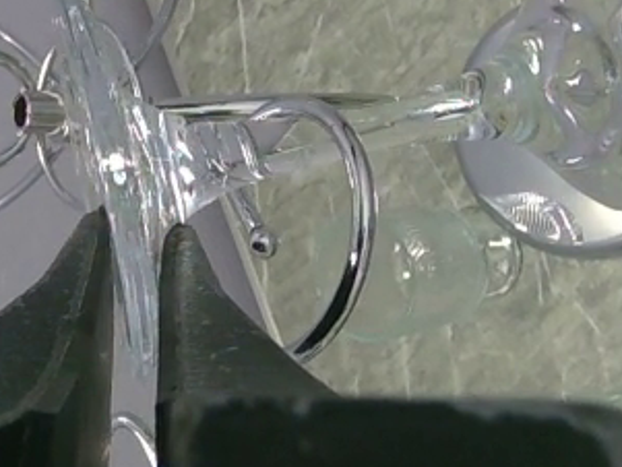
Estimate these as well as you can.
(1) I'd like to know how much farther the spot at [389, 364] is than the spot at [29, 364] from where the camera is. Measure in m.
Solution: 0.496 metres
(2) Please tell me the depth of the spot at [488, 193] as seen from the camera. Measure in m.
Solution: 0.489 metres
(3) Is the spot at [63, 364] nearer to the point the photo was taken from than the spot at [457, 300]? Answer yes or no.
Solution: yes
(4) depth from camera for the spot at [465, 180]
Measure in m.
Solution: 0.503 metres
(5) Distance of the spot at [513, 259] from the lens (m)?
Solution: 0.504 metres
